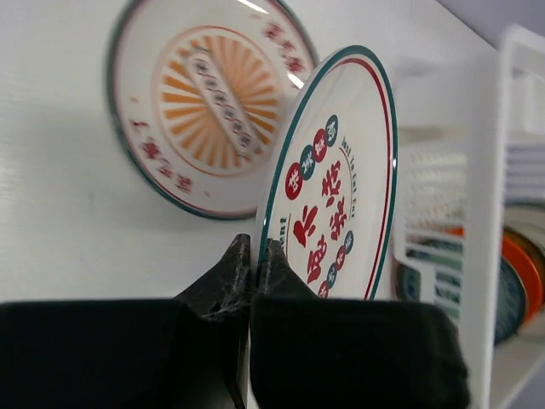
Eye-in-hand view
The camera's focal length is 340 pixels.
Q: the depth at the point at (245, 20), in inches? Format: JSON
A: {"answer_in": 10.8}
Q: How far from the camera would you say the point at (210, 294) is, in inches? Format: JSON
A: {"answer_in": 3.2}
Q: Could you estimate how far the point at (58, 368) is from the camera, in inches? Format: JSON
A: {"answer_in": 1.1}
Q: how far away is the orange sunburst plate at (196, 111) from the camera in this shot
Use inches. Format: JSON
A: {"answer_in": 10.2}
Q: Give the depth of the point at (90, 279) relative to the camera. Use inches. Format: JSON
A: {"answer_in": 9.6}
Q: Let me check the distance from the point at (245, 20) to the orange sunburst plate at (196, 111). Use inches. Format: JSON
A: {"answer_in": 3.5}
